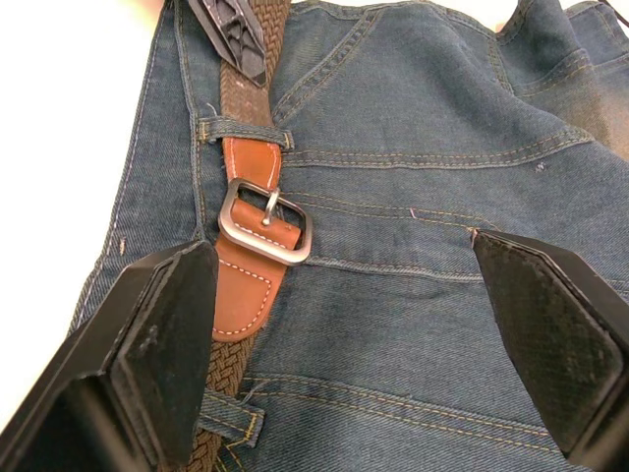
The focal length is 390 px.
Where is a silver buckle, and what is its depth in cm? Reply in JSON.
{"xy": [237, 235], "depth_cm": 15.5}
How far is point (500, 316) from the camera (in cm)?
8.9
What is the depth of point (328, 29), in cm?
26.6
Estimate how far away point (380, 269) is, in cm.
18.5
